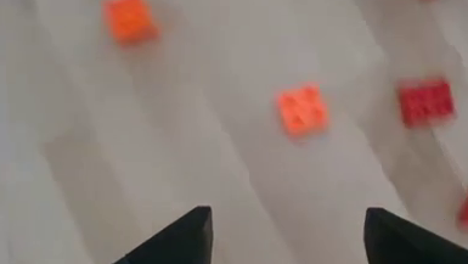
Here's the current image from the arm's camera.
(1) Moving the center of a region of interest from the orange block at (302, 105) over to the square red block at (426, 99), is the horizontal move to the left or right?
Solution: right
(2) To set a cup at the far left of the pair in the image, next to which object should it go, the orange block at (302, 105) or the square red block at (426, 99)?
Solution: the orange block
